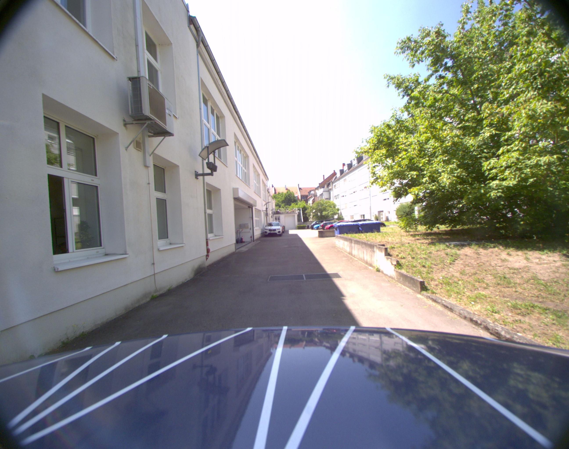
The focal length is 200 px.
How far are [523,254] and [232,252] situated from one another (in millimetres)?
10776

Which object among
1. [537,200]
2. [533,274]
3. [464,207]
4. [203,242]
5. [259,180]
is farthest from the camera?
[259,180]

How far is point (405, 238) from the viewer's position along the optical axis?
817cm

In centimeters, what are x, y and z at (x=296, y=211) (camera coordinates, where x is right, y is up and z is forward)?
(289, 438, 5552)

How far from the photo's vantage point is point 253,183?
67.1 feet

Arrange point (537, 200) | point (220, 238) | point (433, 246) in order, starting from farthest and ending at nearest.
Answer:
1. point (220, 238)
2. point (433, 246)
3. point (537, 200)

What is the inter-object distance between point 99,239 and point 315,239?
1484 centimetres

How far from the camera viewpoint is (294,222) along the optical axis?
158 feet

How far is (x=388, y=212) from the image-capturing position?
1290 inches

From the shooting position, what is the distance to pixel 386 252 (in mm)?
5438

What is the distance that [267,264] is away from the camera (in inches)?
329

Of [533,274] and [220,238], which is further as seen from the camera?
[220,238]

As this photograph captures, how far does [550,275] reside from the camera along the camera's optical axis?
11.6 feet

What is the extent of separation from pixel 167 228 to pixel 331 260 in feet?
19.8

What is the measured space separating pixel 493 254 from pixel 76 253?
862cm

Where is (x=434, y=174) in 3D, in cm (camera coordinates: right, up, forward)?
(480, 167, 642)

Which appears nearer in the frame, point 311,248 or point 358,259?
point 358,259

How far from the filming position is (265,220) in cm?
2735

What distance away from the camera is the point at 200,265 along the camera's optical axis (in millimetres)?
6868

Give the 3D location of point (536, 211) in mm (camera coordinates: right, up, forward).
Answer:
(6043, 368, 4821)

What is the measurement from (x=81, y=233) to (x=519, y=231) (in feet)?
30.9

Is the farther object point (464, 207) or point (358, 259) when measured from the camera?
point (358, 259)

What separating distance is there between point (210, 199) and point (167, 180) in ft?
12.6
